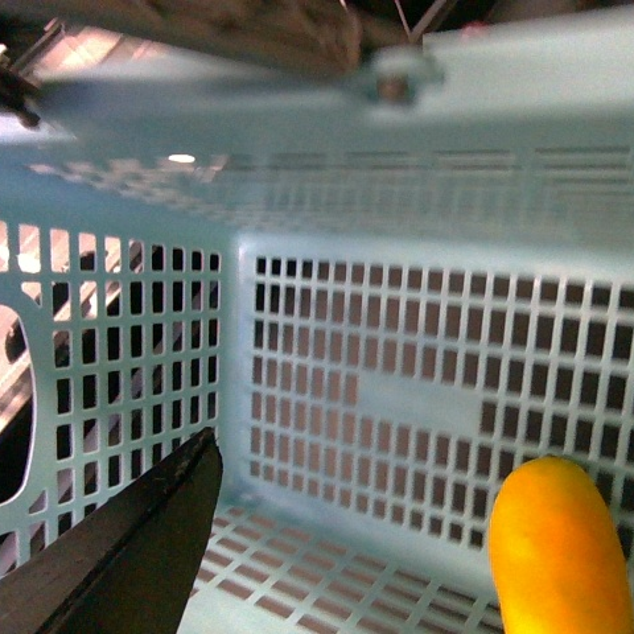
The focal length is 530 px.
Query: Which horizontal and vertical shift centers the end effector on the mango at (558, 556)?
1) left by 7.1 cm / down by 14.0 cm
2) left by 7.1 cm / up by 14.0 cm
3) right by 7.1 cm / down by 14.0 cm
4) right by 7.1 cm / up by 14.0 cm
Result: 3) right by 7.1 cm / down by 14.0 cm
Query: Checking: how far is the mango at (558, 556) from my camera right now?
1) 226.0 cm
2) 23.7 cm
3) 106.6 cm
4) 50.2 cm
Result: 2) 23.7 cm
